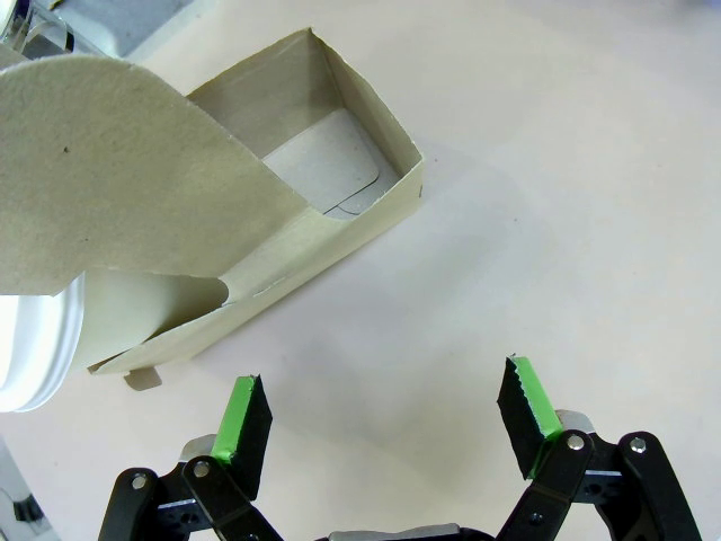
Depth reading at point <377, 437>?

About 0.235 meters

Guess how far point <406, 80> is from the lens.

About 0.247 meters

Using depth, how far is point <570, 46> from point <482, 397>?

About 0.248 meters

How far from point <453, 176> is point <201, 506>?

About 0.217 meters

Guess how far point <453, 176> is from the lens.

About 0.239 meters

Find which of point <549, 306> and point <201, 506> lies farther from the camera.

Point <549, 306>

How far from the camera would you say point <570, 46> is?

About 0.233 meters

